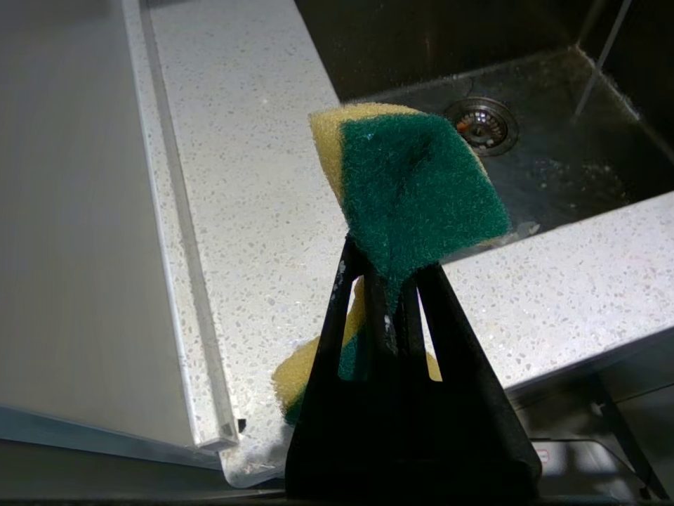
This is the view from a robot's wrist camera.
(1) Please report the distance between the lens and the surface at x=527, y=75.
Solution: 75.6 cm or so.
(2) Find the distance between the surface at x=547, y=195 and the camera.
Solution: Depth: 64.5 cm.
(3) The surface at x=504, y=77 is how far from the camera?
Solution: It's 75.4 cm away.
